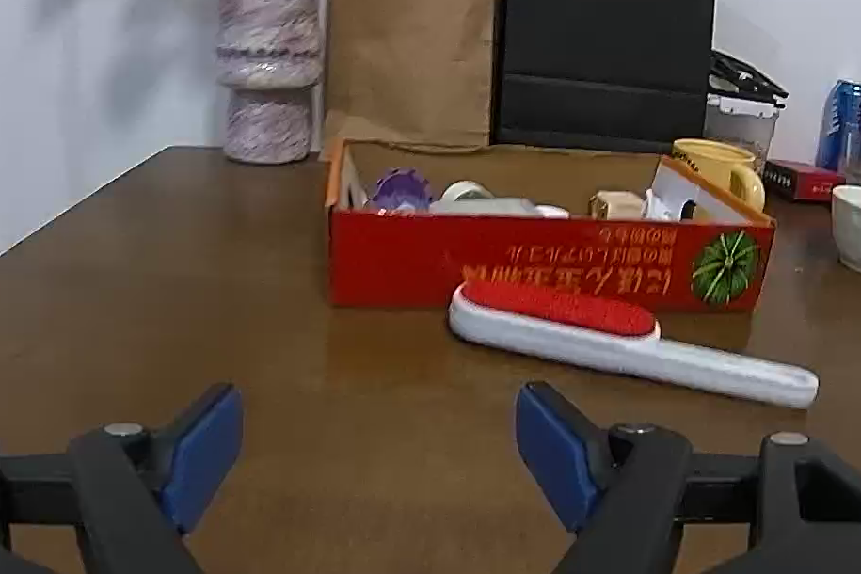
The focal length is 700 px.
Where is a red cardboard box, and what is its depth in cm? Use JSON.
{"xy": [706, 260], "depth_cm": 46.8}
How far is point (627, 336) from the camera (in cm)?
39.2
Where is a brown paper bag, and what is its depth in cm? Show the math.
Location: (408, 22)
Edges: (327, 14), (493, 22)
Size in the image = sqrt((493 - 327)^2 + (22 - 14)^2) = 166 px
Physical size: about 20.9 cm
Depth = focal length * physical size / size in the image = 700 * 20.9 / 166 = 88.1 cm
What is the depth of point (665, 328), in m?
0.459
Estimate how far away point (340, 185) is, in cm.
51.2
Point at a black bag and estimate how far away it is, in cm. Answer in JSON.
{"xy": [607, 5], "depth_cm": 75.8}
